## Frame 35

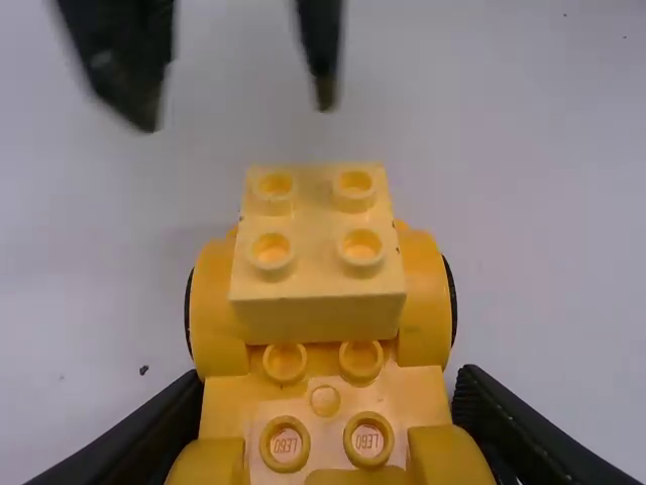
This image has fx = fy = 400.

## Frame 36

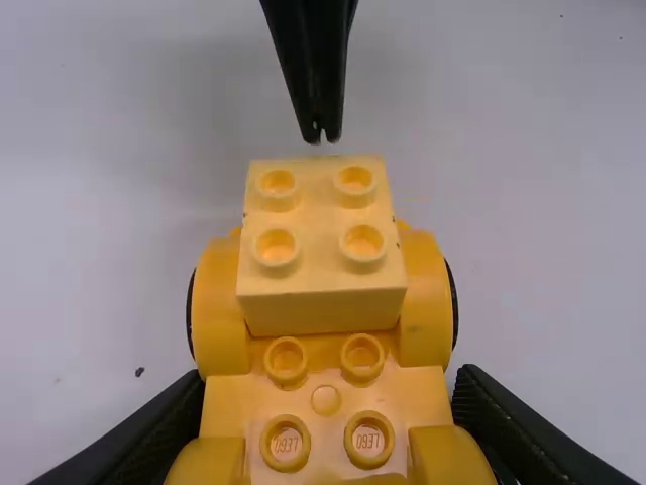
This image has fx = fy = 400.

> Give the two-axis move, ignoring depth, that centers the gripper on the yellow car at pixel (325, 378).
Left: 0.2 centimetres, up: 1.2 centimetres
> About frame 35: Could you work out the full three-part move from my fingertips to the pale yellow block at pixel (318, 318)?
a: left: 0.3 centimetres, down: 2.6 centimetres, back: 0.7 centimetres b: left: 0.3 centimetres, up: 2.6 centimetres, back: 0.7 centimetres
b
